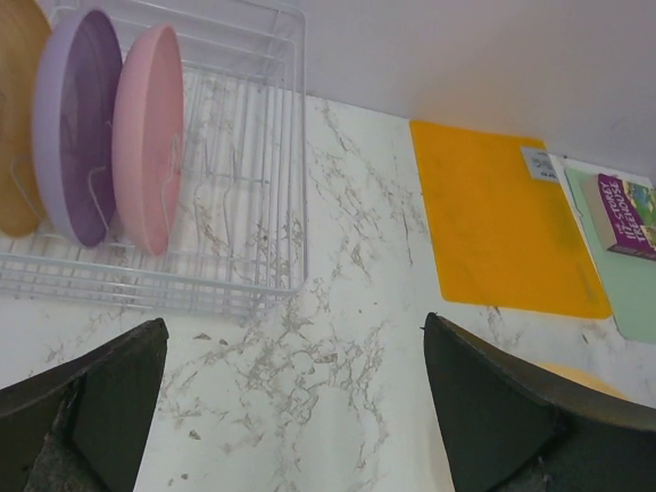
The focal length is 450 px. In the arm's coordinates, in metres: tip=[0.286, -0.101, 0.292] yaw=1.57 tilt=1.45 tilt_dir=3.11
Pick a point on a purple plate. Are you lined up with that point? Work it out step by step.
Purple plate: pixel (79, 148)
Where the gripper would land, going straight down: (208, 467)
Offset right in the picture ≈ -0.141 m
Offset up in the picture ≈ 0.218 m
Picture right, in the arm's axes = (cos(yaw), sin(yaw)) = (cos(1.57), sin(1.57)) = (0.001, 1.000)
Picture up, in the arm's axes = (-sin(yaw), cos(yaw)) = (-1.000, 0.001)
Move = offset right × picture right + offset up × picture up = -0.141 × (0.001, 1.000) + 0.218 × (-1.000, 0.001) = (-0.218, -0.141) m
New position = tip + move = (0.286, -0.101) + (-0.218, -0.141) = (0.068, -0.242) m
Distance to move = √((-0.218)² + (-0.141)²) = 0.260 m
Lined up (within 0.02 m)? 0.260 ≥ 0.02, so no
